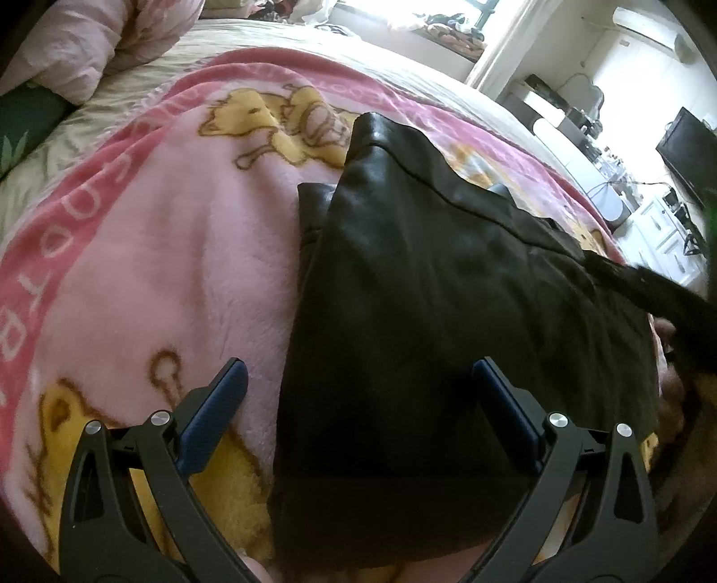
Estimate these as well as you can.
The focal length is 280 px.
In the real scene, the surface at 174,99 and the pink cartoon blanket seen at 157,251 are separated by 23.8 cm, point to point.
In the real scene, the surface at 479,114 and the surface at 398,393 are separated by 89.1 cm, point to point.
In the real scene, the surface at 538,376 and the surface at 510,86 are separated by 301.0 cm, point to point.
In the real scene, the surface at 401,373 and the surface at 257,295 are separated by 8.4 cm, point to point.
The surface at 510,86 has a depth from the camera of 186.6 cm.
